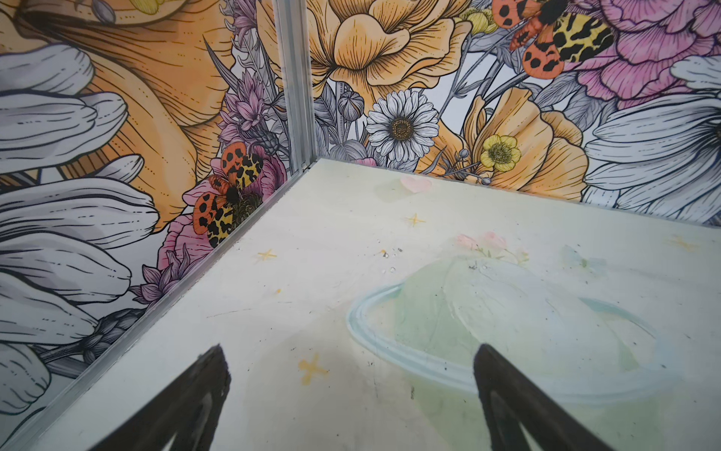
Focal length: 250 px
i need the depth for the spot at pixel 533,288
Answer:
Looks like 26.4 cm.
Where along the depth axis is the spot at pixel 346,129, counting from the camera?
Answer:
It's 49.9 cm away.
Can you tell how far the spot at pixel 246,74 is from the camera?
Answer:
Roughly 36.2 cm.
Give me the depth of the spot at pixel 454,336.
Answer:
Around 22.3 cm.
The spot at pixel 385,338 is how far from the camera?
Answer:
I'd estimate 22.2 cm.
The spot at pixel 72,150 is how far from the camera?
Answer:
I'd say 20.5 cm.
